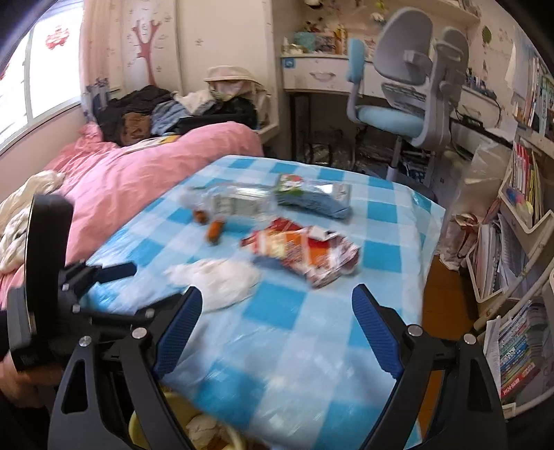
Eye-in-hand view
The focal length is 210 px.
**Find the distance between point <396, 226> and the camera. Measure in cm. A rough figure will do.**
In this image, the depth of point <396, 226> is roughly 31 cm.

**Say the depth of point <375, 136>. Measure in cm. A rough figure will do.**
From the viewpoint of this photo, point <375, 136> is 124 cm away.

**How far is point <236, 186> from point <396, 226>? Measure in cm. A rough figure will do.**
The actual distance between point <236, 186> and point <396, 226> is close to 26 cm.

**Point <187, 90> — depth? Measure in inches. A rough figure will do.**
From the viewpoint of this photo, point <187, 90> is 41 in away.

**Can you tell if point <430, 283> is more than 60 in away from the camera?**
nope

